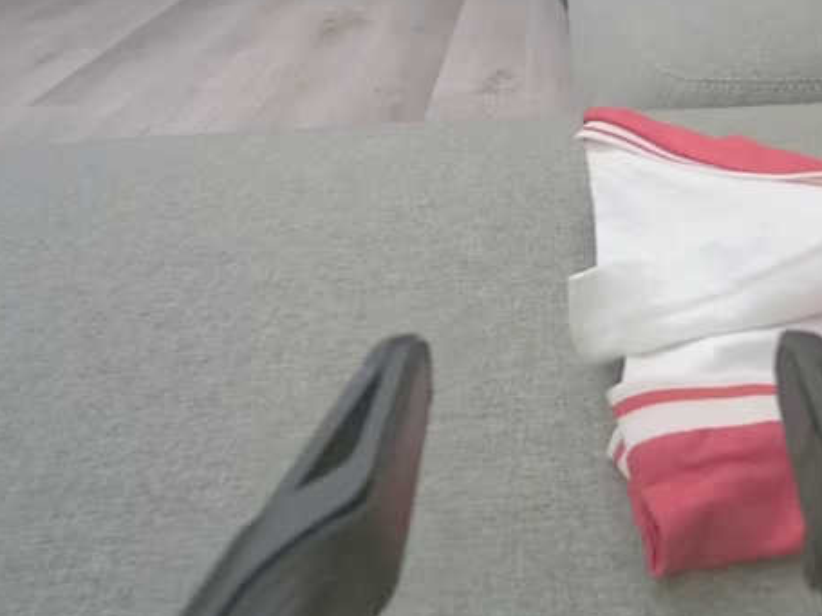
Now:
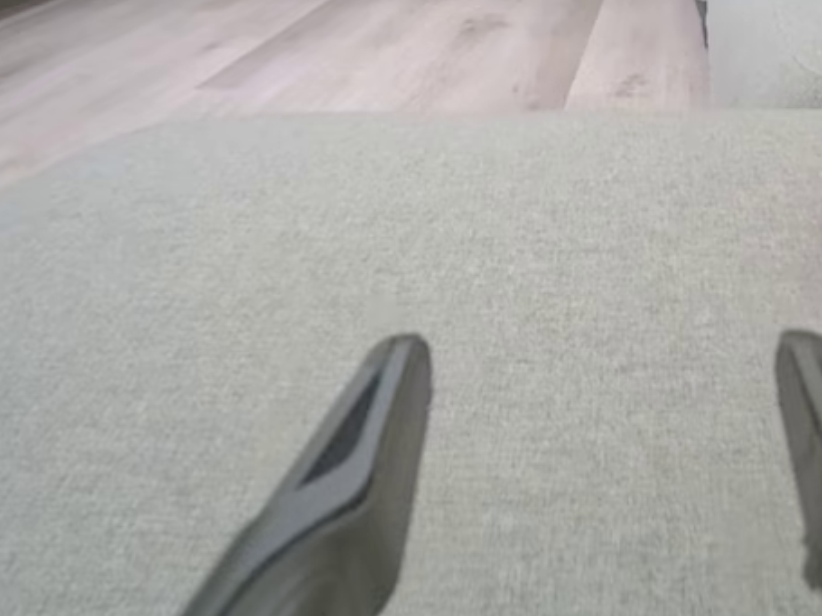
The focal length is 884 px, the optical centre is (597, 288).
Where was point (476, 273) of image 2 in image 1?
[271, 323]
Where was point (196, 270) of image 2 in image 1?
out of view
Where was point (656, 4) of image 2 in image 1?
out of view
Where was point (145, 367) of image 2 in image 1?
out of view
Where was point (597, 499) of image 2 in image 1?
hidden
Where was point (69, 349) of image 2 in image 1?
out of view
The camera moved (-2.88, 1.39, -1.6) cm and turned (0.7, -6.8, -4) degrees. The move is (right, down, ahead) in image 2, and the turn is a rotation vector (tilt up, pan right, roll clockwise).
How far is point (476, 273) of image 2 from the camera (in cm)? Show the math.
Same point in image 1: (271, 323)
Lens distortion: small
Corrected for the turn = (271, 323) rotated by (-0.7, 6.8, 4) degrees = (384, 314)
Parallax in x = 384 - 476 = -92 px
Pixels from centre = 384 - 597 = -213 px
Depth = (focal length · move right - pixels from centre · move ahead) / parallax = (884 · (-2.88) - (-213) · (-1.6)) / (-92) = (-2545.92 - 340.8) / (-92) = -2886.72 / (-92) = 31.4 cm
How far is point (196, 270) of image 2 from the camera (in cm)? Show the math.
Same point in image 1: out of view, so can't triangulate
Depth ≈ 32.5 cm
